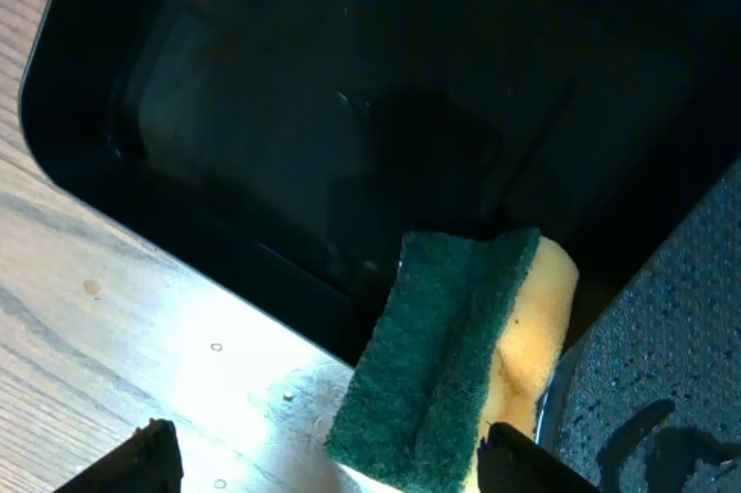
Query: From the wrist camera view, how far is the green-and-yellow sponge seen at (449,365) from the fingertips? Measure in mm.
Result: ~60 millimetres.
